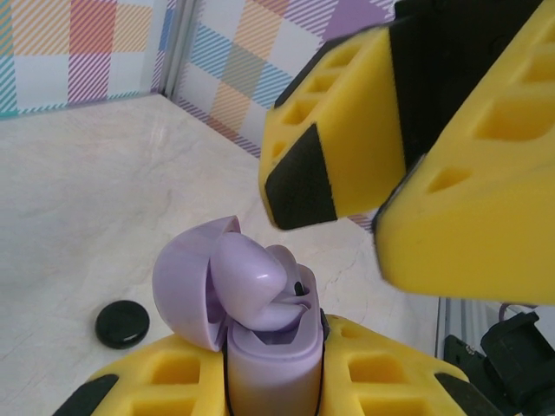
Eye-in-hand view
Depth reading at the lilac charging case located at 186,286, in meters? Roughly is fine. Number only. Answer: 0.06
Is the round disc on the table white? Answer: No, the round disc on the table is black.
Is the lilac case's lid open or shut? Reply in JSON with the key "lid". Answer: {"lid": "open"}
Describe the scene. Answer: Yellow and black gripper fingers surround the view, and a lilac case with a matching piece inside is held between the lower ones. A small round black object lies on a pale, marbled surface. Behind it are panels with a colourful checked pattern.
From where this photo was taken, how far away is pixel 253,263, in meters? Roughly is fine. Number only. Answer: 0.06
Determine whether pixel 390,146 is located at a distance greater than 0.05 m from the camera. Answer: Yep
